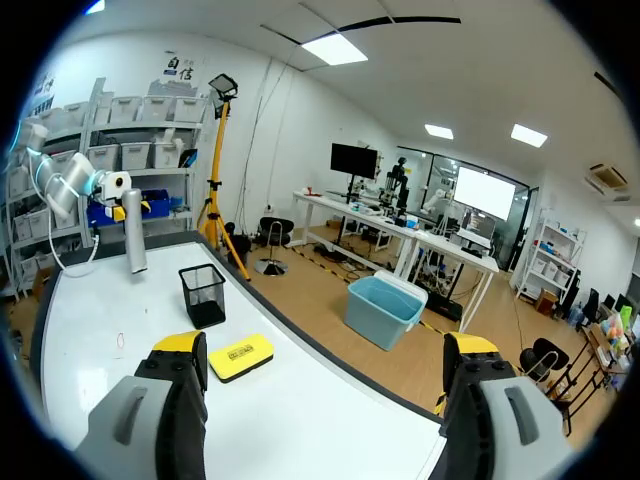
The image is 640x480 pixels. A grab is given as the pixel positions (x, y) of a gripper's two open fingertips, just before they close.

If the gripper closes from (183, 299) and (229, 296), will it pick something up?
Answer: Yes

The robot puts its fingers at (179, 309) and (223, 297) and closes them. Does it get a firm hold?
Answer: No

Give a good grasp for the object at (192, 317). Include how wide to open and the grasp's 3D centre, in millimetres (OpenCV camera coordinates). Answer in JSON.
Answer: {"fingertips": [[183, 298], [225, 288]], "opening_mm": 90, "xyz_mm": [-227, 92, 343]}

